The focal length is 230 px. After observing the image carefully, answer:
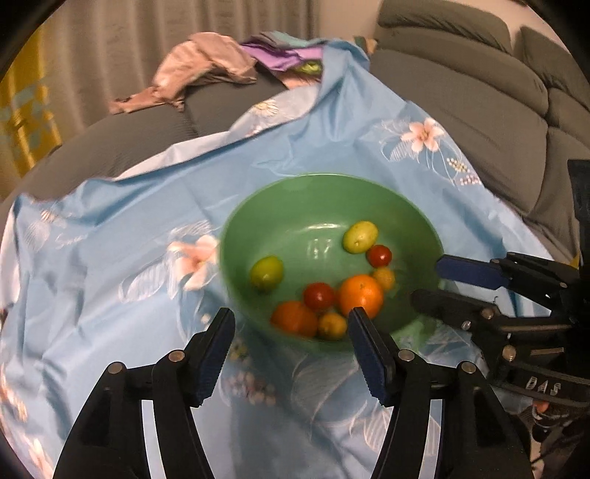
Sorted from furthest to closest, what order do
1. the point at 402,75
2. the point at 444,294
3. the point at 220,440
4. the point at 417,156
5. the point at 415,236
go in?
the point at 402,75
the point at 417,156
the point at 415,236
the point at 220,440
the point at 444,294

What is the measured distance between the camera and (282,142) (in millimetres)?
423

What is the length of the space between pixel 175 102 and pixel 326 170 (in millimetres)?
392

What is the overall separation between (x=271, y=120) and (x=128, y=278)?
44.0 centimetres

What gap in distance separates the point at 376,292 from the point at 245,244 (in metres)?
0.138

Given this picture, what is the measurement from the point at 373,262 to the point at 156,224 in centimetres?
33.9

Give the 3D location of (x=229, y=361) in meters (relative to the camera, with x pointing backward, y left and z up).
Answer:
(-0.168, 0.054, -0.090)

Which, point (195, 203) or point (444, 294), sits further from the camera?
point (195, 203)

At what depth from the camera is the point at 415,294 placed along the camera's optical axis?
0.383 feet

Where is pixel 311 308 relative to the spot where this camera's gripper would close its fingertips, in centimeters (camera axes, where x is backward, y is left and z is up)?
(-7.6, -1.7, -1.8)

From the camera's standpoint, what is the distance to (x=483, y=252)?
0.276 m

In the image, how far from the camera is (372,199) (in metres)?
0.256

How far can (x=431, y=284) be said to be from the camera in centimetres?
17.3

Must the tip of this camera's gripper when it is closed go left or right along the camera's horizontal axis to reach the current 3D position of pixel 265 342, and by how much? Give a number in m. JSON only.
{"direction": "left", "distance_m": 0.027}

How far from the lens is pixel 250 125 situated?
0.450m

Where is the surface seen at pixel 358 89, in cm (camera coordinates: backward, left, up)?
(-50.0, -18.1, 45.7)

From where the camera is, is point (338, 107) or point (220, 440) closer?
point (220, 440)

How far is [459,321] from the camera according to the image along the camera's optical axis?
8.9 centimetres

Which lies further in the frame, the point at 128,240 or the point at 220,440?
the point at 128,240

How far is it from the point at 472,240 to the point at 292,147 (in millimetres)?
388

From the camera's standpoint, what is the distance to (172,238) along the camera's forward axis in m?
0.304

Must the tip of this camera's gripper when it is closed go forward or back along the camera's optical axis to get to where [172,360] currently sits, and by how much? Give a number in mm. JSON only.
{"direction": "back", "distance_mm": 64}

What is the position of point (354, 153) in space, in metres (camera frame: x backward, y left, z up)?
(-0.484, -0.142, 0.233)

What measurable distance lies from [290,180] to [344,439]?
26.9 cm

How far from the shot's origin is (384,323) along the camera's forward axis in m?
0.198

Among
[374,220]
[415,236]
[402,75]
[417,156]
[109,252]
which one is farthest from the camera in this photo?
[402,75]

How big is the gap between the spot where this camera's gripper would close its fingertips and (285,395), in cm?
8.6
